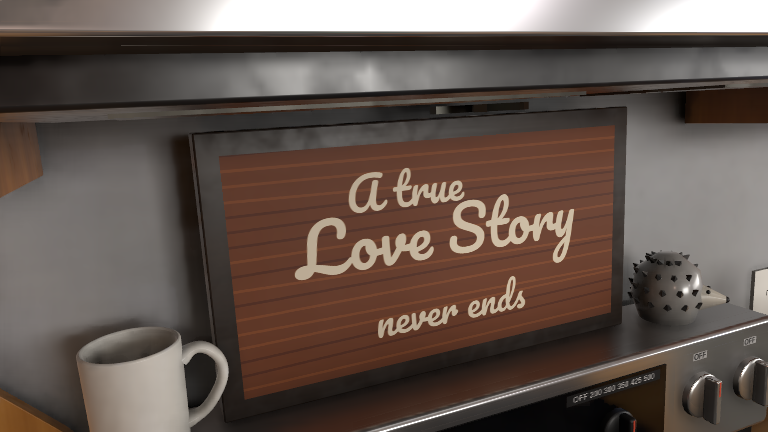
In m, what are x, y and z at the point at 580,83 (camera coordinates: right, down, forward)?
(0.080, -0.054, 0.231)

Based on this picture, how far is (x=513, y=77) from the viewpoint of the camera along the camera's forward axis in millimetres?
218

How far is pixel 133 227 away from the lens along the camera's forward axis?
0.53 meters

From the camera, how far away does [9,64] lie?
0.507 feet

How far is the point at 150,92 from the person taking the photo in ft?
0.56

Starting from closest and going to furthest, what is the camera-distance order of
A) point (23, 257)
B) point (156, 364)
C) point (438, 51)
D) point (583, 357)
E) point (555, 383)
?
point (438, 51)
point (156, 364)
point (23, 257)
point (555, 383)
point (583, 357)

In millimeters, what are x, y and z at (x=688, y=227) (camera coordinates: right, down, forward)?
(444, 17, 824)

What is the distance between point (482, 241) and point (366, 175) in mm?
151

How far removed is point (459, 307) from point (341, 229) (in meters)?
0.16

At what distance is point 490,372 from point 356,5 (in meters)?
0.51

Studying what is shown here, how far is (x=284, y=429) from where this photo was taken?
1.658 ft

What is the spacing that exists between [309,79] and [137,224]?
1.334ft

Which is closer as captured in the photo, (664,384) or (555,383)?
(555,383)

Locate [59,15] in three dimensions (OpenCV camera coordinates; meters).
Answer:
(-0.071, -0.044, 0.124)

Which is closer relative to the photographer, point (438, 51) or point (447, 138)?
point (438, 51)

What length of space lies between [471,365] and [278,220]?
266 millimetres

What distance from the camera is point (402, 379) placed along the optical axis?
58.7 cm

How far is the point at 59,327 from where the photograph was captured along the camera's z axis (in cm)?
52.0

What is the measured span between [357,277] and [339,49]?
0.39 metres

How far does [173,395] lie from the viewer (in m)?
0.46

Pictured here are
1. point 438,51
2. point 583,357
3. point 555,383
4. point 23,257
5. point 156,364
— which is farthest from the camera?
point 583,357

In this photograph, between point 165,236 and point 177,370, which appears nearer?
point 177,370

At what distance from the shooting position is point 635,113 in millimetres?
752
